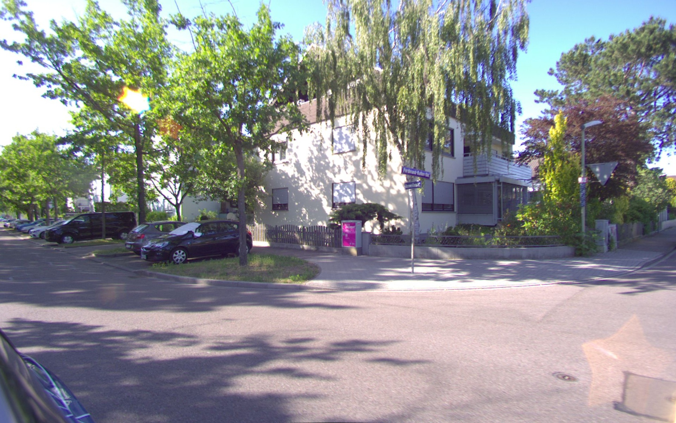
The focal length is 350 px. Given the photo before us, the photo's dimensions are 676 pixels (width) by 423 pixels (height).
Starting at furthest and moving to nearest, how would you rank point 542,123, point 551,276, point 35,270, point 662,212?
point 662,212
point 542,123
point 35,270
point 551,276

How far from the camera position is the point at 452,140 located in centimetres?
2058

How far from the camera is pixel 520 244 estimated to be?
11.6 m

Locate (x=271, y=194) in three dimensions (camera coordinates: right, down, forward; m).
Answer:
(-3.74, -0.98, 21.62)

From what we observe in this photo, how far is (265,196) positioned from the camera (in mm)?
21958

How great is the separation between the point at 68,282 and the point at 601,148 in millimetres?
19681

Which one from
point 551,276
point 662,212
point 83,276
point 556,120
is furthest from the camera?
point 662,212

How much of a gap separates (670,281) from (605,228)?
615 centimetres

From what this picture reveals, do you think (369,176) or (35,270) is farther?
(369,176)

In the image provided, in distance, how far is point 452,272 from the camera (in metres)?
9.46

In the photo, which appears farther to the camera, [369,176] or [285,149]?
[369,176]

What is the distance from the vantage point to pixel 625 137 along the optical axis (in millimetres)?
13941

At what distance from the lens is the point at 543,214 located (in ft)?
42.1

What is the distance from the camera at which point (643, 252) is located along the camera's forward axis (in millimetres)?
14459

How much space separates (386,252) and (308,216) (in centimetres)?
765

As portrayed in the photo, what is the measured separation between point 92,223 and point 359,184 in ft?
58.8

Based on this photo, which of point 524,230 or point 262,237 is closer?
point 524,230

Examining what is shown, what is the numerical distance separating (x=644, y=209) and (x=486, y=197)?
1433 cm

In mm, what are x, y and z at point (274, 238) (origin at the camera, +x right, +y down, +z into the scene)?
(-3007, 1423, 18220)

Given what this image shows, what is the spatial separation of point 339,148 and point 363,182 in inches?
93.1

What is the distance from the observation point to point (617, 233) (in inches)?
593

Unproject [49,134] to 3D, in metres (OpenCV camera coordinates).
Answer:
(-25.80, -6.69, 32.01)

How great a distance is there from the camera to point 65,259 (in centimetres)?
1441
